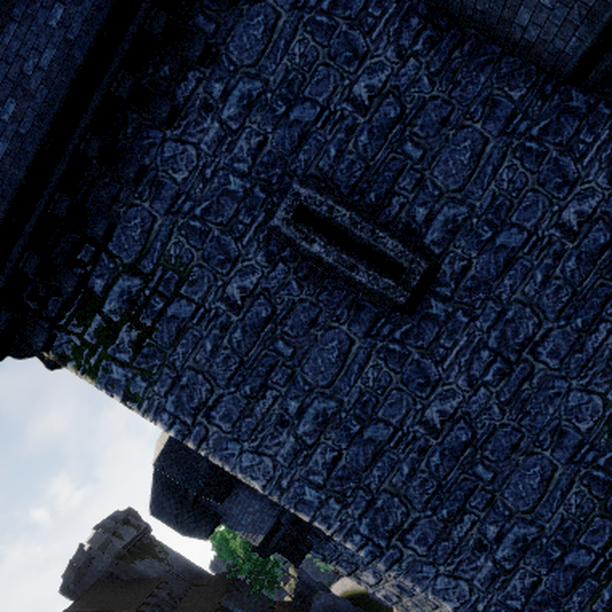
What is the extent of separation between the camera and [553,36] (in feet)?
21.8

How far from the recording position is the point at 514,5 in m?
6.62

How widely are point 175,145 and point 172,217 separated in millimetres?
1081

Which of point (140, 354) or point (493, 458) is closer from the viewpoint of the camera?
point (493, 458)

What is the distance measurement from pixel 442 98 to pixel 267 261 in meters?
3.48

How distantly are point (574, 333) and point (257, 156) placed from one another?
17.7ft

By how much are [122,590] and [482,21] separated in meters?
56.1

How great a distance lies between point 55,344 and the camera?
8.62 m

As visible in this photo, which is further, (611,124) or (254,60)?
(254,60)

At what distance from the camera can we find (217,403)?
812 cm

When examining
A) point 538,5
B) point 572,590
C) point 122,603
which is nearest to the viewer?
point 538,5

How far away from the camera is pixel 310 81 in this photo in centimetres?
798

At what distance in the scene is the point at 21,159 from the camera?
26.8ft

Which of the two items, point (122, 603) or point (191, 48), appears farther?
point (122, 603)

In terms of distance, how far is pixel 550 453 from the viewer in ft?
23.9

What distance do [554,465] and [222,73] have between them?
771 cm

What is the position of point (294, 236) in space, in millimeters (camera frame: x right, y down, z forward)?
(-131, -977, 7736)

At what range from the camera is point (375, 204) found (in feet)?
25.5

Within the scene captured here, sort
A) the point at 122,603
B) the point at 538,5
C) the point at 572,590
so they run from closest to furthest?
1. the point at 538,5
2. the point at 572,590
3. the point at 122,603

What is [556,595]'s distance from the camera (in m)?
7.21

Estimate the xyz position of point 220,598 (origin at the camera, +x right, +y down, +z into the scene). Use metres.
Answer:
(-8.10, 28.25, 47.71)

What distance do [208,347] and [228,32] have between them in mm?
4698

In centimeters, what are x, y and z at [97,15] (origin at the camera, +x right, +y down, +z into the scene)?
(-290, -405, 800)
